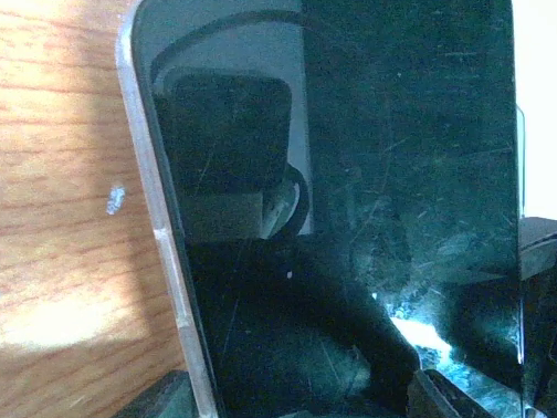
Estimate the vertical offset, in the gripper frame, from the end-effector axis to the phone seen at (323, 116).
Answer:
0.057 m up.
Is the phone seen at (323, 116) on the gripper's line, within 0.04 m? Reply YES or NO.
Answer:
NO
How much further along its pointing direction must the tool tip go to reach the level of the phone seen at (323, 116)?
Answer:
Approximately 0.019 m.
